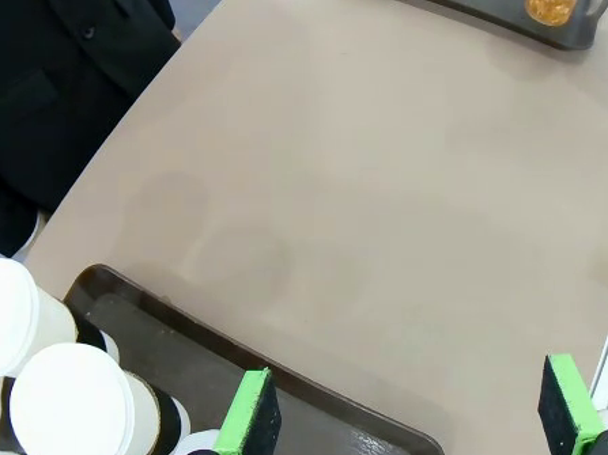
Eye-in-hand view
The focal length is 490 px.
**the depth at pixel x=108, y=433 (centimeters)? Return JSON.**
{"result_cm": 26.1}

**Of the two, pixel x=581, y=41 and pixel x=151, y=37, which one is farther back? Return JSON.**
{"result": "pixel x=151, y=37"}

**What is the Euclidean distance between pixel x=108, y=433 and pixel x=261, y=275 (centimeters)? Return JSON.**
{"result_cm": 23.9}

**Estimate the camera's range to pixel x=505, y=215. Use centimeters. Return JSON.**
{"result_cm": 46.8}

**Find the depth of pixel x=178, y=245. Use centimeters. Return JSON.**
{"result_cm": 49.6}

**Give me the range from the camera to pixel x=423, y=216. Use centimeters. Return JSON.**
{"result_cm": 47.8}

**Estimate the distance that separates pixel x=505, y=215 and pixel x=581, y=41. Use centimeters. Return JSON.**
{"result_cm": 27.3}

**Work out how far pixel x=178, y=245 is from pixel x=151, y=37. Use centimeters. Return JSON.**
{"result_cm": 32.2}

